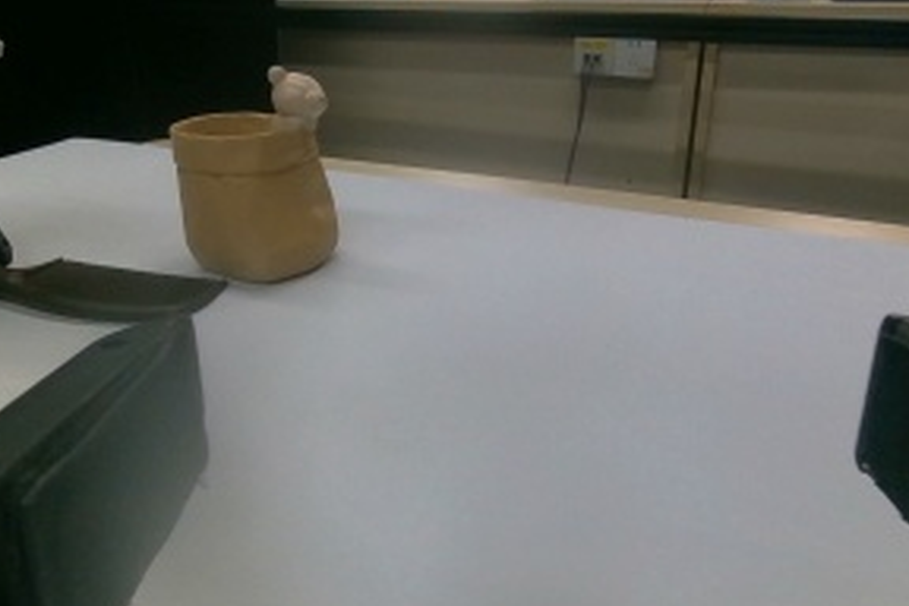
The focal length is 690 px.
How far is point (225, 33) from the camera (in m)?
1.273
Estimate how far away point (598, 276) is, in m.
0.362
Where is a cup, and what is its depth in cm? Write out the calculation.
Position in the image: (257, 200)
Edges: (182, 184), (323, 169)
Size in pixels = sqrt((323 - 182)**2 + (184 - 169)**2) = 142 px
Real size ~ 7.2 cm
Distance = focal length * real size / size in pixels = 690 * 7.2 / 142 = 35.0 cm
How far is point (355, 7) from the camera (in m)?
1.623
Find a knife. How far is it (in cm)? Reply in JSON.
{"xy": [96, 291], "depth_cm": 34.7}
